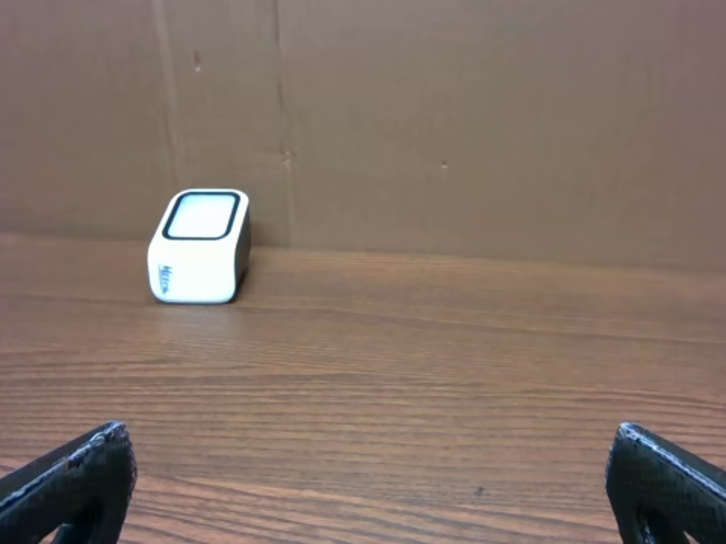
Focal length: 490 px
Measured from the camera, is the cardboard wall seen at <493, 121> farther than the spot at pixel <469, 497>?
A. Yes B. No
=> A.
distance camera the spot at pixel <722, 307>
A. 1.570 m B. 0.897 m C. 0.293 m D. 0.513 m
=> D.
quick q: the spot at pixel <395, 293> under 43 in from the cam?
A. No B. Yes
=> B.
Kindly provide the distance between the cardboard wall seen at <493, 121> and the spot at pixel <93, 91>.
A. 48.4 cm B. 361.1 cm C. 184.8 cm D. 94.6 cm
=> A.
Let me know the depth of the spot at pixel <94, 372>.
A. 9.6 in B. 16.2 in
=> B.
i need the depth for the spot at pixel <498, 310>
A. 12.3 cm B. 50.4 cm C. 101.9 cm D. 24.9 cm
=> B.
